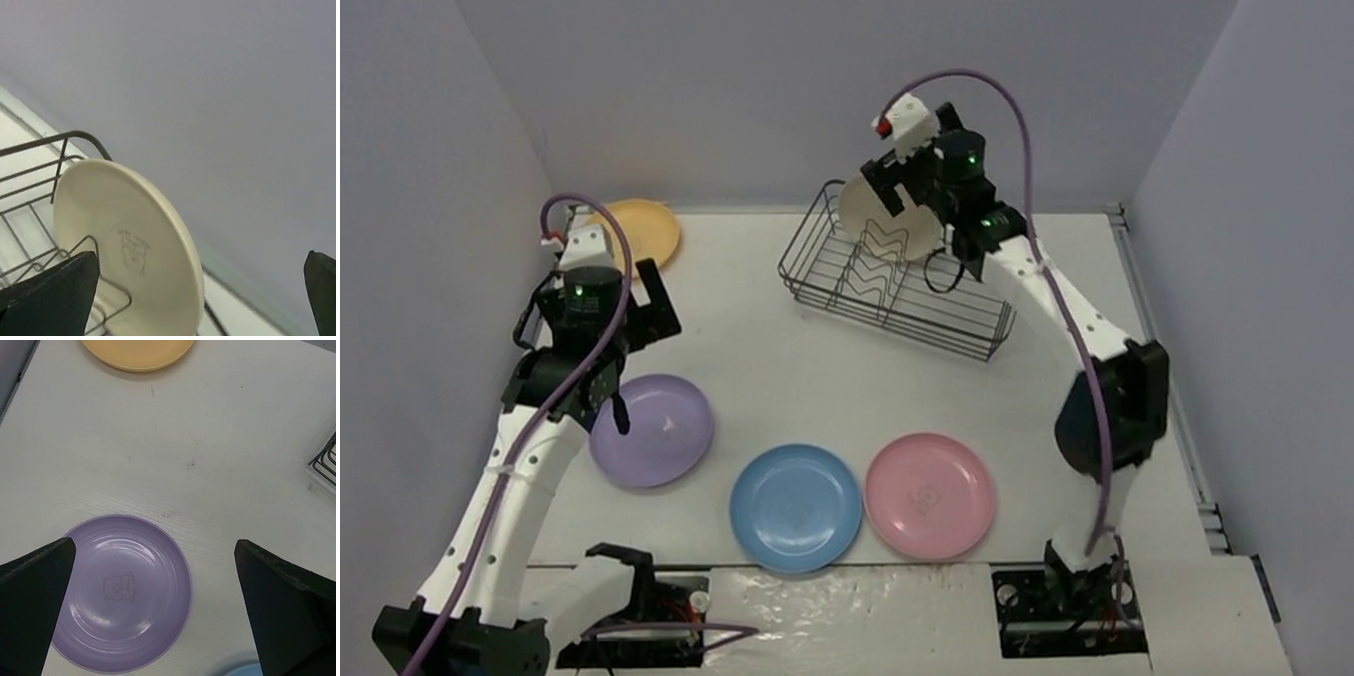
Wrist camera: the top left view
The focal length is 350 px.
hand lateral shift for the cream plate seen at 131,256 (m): left: 0.062
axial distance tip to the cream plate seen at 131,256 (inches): 3.7
